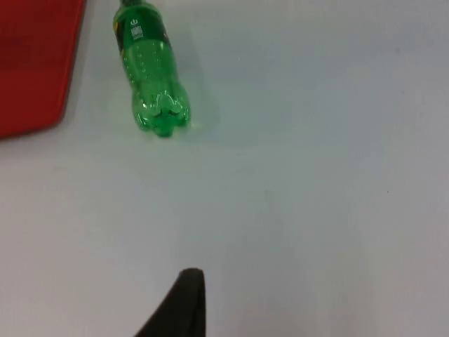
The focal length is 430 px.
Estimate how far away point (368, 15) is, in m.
0.594
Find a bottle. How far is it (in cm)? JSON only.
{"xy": [161, 105], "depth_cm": 44.4}
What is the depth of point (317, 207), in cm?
43.1
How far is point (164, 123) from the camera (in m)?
0.456
